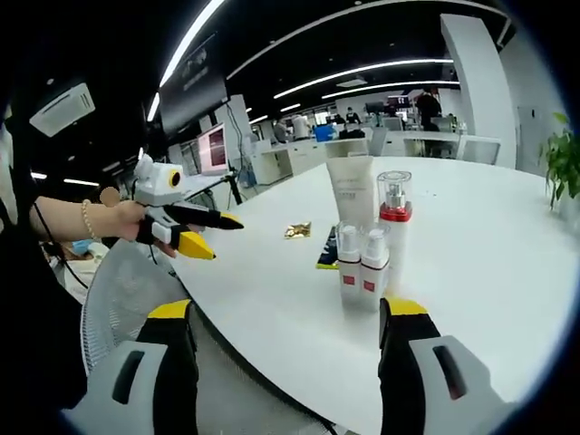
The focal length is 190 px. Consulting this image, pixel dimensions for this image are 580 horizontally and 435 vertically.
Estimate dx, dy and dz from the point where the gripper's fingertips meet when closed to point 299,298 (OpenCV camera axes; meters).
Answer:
(0.008, 0.070, 0.153)

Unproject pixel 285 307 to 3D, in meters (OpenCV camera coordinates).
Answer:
(-0.002, 0.137, 0.270)

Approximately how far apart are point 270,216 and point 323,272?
33.3 cm

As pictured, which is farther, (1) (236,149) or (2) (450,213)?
(1) (236,149)

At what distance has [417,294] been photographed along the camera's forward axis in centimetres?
21.4

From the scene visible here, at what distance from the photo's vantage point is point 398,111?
3824 mm

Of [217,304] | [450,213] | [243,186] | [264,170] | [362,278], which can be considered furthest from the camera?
[243,186]

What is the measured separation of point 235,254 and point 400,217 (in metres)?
0.38

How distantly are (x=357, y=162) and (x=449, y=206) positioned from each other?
1.294 feet

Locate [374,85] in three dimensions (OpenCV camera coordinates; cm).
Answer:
(257.6, -390.4, 423.4)

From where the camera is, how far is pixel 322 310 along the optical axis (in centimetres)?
24.9

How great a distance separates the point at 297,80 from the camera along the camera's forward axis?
430.3 cm

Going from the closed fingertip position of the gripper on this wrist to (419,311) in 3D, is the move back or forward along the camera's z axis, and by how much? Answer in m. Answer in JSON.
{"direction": "back", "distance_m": 0.058}

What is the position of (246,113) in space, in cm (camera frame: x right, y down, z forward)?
(-112.4, -284.3, 460.7)

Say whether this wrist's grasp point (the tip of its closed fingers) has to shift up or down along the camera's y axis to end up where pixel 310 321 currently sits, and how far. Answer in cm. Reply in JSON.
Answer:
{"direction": "down", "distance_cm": 8.7}

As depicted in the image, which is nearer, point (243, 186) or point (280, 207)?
point (280, 207)

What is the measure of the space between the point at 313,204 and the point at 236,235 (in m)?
0.26

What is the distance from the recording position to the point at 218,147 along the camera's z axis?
0.83 metres

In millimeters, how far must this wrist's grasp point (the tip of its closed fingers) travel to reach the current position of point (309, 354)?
127

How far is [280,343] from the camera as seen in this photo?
21.2 centimetres

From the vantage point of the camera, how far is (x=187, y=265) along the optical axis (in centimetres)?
44.7

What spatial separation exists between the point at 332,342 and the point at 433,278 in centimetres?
18.4

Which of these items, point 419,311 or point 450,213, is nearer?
point 419,311

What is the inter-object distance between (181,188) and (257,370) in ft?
0.98

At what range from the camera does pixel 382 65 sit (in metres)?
3.19

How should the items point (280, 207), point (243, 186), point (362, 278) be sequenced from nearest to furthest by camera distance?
point (362, 278) < point (280, 207) < point (243, 186)

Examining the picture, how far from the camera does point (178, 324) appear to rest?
0.236 feet
